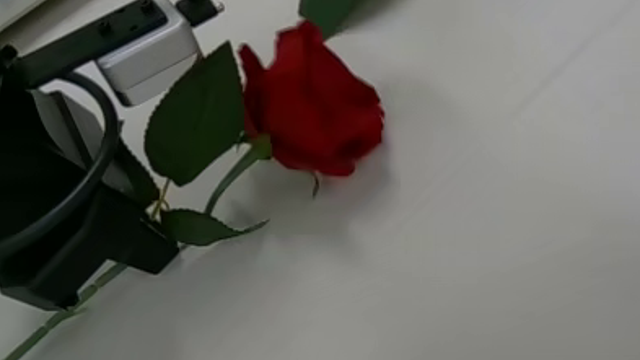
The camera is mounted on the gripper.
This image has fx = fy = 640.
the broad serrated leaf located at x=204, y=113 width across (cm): 5.9
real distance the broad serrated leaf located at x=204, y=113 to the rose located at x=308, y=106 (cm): 5.1
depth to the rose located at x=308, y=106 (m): 0.317
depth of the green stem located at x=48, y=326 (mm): 346
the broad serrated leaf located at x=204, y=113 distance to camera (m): 0.301
